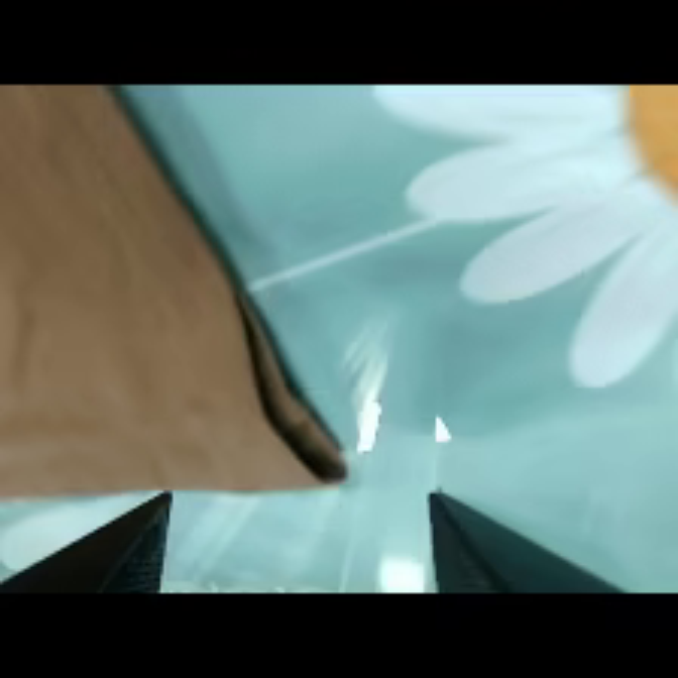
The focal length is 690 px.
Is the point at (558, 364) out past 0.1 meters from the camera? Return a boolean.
True
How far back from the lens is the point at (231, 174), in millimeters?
169 millimeters.
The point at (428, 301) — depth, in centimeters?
16.7 centimeters.
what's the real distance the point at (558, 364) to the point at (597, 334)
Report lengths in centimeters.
1.2 centimeters.
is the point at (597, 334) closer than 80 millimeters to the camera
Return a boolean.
False
